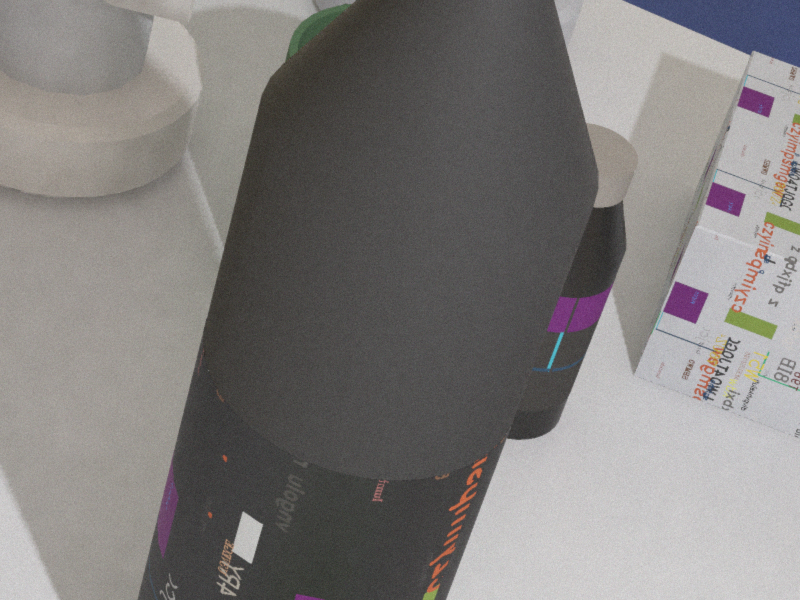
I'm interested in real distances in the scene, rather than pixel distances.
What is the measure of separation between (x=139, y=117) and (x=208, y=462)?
0.292 meters

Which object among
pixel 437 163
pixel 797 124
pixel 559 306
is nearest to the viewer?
pixel 437 163

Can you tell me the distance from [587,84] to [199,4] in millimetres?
177

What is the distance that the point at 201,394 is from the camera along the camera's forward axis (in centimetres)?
62.3

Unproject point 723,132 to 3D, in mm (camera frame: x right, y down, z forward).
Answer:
(129, -67, 928)

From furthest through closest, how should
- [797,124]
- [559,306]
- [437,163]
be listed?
[797,124]
[559,306]
[437,163]

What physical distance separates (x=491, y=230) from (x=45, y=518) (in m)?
0.276

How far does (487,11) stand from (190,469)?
168 millimetres

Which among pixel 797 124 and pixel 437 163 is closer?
pixel 437 163

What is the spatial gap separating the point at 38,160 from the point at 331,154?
0.349 m

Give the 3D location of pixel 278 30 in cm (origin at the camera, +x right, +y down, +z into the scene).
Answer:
(-5.3, -11.8, 101.6)

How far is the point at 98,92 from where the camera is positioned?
894 millimetres

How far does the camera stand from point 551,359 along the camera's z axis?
83.0cm

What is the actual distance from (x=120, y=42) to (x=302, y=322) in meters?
0.335

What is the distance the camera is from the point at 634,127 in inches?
40.35

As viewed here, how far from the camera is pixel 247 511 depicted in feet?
2.032

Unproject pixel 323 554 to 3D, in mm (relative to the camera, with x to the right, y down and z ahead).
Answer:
(-20, 68, 619)

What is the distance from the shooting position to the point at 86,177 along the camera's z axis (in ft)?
2.914

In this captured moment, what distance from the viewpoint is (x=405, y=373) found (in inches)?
22.68

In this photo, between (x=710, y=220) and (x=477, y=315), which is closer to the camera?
(x=477, y=315)

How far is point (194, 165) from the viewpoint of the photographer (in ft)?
3.057

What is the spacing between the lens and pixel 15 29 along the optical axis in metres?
0.875
